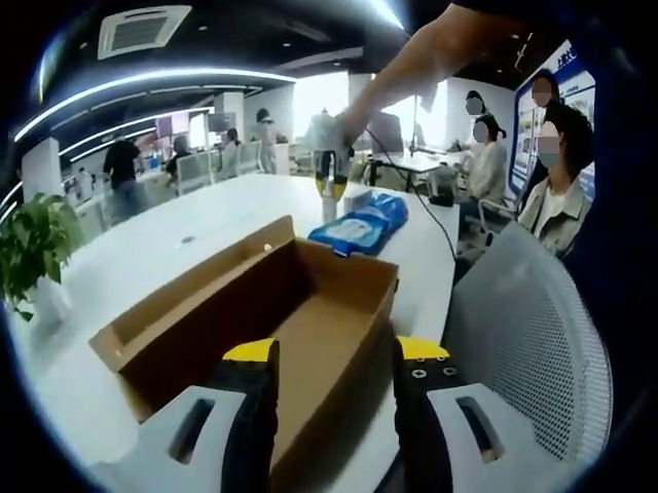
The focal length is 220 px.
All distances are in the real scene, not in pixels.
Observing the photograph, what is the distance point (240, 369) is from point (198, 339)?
0.522ft

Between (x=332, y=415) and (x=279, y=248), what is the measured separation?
0.210 metres

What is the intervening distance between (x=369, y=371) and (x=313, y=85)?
6036 mm

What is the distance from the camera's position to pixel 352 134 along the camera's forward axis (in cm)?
39.2

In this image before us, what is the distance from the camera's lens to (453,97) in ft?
10.335

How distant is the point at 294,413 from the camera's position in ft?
0.546

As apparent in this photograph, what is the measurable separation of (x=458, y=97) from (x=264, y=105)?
5052 mm

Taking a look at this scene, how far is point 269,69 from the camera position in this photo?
3805 millimetres

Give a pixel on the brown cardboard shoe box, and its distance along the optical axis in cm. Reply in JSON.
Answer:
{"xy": [309, 309], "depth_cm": 30.2}

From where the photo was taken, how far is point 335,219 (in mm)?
514

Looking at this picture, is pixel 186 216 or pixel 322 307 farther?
pixel 186 216

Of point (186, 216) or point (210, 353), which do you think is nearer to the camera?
point (210, 353)

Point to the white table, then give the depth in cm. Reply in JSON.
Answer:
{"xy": [194, 226], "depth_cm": 55.7}

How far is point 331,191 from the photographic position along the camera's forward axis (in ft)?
1.563

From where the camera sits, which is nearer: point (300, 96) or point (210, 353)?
point (210, 353)

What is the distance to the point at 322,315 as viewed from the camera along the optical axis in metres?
0.291

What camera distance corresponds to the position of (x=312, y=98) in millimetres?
4626

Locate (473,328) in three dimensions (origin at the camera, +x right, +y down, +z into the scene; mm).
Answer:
(178, 109, 227)

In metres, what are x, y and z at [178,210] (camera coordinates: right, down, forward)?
(-0.645, -0.141, 0.702)

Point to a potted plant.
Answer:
(36, 247)
